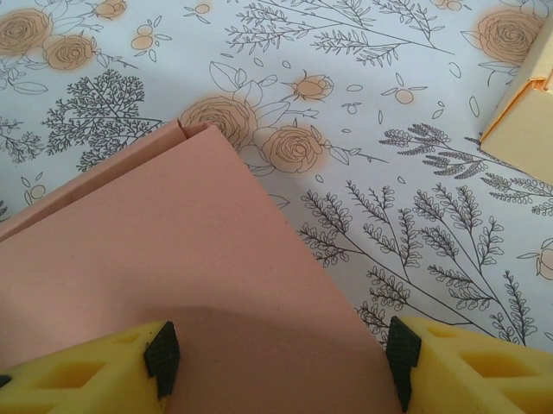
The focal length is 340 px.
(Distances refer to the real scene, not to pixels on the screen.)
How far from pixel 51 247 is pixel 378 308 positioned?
0.12 meters

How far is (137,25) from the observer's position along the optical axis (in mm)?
202

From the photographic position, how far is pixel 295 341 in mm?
93

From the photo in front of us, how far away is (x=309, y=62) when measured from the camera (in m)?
0.18

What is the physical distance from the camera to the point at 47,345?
0.10m

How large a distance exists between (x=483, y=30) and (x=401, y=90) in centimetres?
6.6

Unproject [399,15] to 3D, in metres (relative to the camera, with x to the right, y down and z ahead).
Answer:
(0.071, -0.112, 0.196)

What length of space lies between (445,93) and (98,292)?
0.588ft

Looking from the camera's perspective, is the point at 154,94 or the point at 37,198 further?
the point at 154,94

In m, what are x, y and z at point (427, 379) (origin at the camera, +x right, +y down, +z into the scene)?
(0.032, 0.037, 0.072)

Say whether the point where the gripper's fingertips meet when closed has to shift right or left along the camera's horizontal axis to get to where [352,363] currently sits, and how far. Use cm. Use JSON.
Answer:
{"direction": "right", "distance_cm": 1.9}

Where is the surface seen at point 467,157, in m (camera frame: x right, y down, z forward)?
(0.089, -0.023, 0.159)

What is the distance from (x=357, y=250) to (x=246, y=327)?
6.6 cm

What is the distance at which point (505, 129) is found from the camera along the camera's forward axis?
0.14 metres

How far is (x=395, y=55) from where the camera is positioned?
0.604 feet

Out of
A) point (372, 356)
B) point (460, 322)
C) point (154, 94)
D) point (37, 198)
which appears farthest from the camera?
point (154, 94)

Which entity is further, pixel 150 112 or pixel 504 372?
pixel 150 112

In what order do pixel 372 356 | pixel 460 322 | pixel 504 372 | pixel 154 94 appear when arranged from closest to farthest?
pixel 504 372 → pixel 372 356 → pixel 460 322 → pixel 154 94

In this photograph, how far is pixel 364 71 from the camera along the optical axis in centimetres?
18.1

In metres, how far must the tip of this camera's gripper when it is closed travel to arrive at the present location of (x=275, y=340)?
0.003

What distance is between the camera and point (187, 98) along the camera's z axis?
179mm

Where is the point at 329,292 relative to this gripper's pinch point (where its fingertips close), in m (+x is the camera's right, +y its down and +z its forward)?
(0.014, -0.010, 0.006)

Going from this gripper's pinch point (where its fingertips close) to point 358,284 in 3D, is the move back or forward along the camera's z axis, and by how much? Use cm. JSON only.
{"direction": "forward", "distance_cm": 4.5}

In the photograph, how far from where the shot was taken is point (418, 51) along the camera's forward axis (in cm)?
18.4

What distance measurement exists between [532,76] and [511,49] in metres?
0.08

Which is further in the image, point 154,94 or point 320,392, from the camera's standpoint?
point 154,94

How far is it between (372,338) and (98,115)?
170 millimetres
